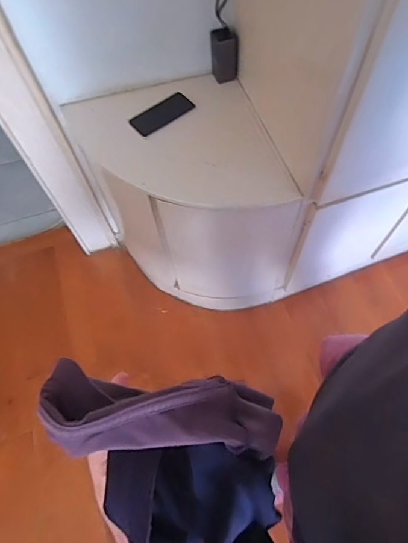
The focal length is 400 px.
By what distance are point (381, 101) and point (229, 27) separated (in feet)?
1.482

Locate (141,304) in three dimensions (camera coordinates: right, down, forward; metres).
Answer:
(-0.207, 0.101, 1.517)

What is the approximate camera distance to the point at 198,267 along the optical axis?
1.203m

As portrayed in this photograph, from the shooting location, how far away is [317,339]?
145.3cm

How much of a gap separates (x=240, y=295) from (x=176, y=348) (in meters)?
0.280

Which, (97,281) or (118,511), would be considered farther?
(97,281)

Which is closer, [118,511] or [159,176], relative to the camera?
[118,511]

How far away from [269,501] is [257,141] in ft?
2.371

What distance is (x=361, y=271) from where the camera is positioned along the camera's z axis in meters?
1.504

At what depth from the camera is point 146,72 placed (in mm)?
971

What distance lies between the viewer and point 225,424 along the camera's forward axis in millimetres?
319

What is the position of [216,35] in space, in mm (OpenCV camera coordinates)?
(31, -575, 891)

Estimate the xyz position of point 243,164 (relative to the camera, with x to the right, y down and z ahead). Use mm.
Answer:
(95, -255, 895)

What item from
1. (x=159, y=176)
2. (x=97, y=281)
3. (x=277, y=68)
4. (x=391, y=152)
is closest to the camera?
(x=391, y=152)

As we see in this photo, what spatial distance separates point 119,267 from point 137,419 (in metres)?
1.335

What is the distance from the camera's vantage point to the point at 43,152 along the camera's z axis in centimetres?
107.2

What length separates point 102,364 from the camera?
1.419 m

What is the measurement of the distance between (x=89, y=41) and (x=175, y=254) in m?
0.569

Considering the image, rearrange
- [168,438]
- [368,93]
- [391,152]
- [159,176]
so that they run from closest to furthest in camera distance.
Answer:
1. [168,438]
2. [368,93]
3. [391,152]
4. [159,176]

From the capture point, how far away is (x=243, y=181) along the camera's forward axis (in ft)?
2.868

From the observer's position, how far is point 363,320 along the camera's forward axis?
146.7 centimetres

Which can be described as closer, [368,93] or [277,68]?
[368,93]

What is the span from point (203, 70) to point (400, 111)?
0.539 metres
